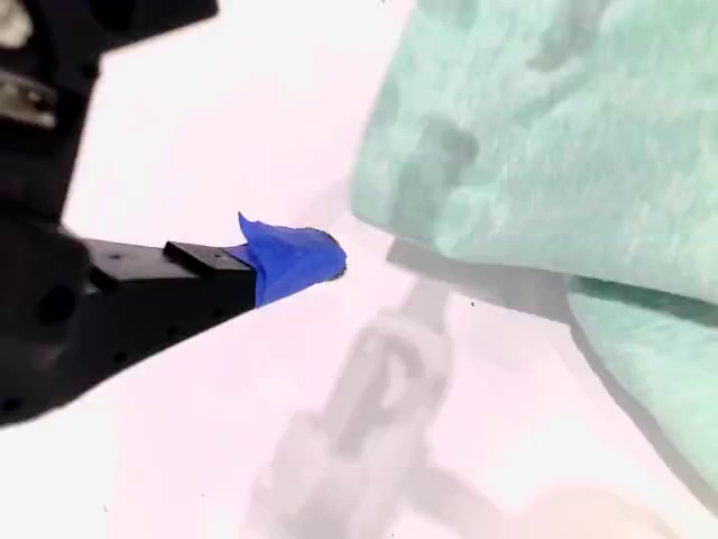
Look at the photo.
<question>Between pixel x=481, y=403 and pixel x=242, y=385, which is further from where the shot was taken?</question>
<answer>pixel x=242, y=385</answer>
<question>Please estimate how far pixel x=481, y=403 lies from pixel x=39, y=480. (in metres) Round it. Digits only.</question>
<answer>0.39</answer>
<question>Looking at this photo, what's the depth of pixel x=528, y=375? (in metres) Round it. Digits only.</question>
<answer>0.14</answer>
